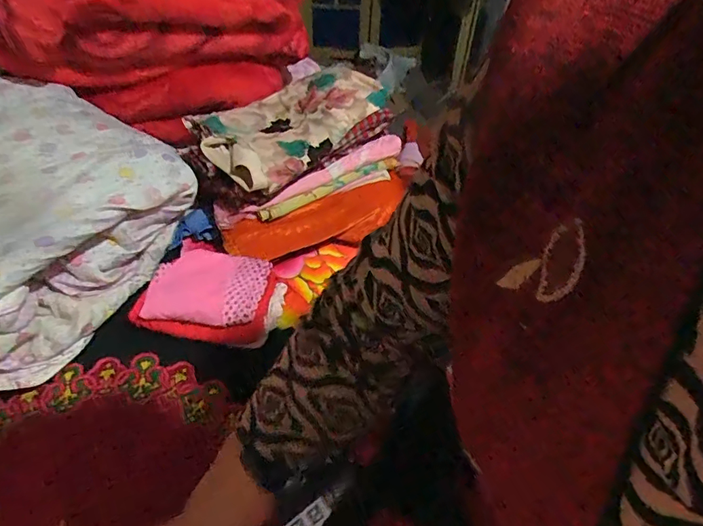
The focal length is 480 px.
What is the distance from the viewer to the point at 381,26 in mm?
2195

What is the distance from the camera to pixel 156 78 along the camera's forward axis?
823 mm

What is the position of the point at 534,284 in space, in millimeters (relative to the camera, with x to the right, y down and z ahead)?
(80, 9, 208)

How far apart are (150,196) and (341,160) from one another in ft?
1.000

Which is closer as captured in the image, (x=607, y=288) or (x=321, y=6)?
(x=607, y=288)

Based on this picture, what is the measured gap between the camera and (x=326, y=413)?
14.06 inches

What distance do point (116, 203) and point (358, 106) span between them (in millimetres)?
392

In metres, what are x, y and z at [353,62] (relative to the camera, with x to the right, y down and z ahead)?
(0.008, -0.923, 2.196)

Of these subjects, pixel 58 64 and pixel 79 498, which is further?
pixel 58 64

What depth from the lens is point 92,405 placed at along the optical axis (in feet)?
2.021

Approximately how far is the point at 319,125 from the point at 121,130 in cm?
30.4

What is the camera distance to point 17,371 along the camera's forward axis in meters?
0.621

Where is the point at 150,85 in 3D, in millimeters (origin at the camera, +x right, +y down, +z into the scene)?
(-349, -309, 829)

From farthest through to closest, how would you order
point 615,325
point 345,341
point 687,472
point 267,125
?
point 267,125, point 345,341, point 615,325, point 687,472

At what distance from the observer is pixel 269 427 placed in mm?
362

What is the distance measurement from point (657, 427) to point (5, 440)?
69.4cm

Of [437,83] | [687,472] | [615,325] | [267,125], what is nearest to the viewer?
[687,472]

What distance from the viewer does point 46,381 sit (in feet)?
2.094

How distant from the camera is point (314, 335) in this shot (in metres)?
0.360

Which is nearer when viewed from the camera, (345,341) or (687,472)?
(687,472)

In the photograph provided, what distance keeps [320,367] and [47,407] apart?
46.1 centimetres

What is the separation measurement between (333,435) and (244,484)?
8.4cm

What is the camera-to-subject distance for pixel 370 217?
78.5cm
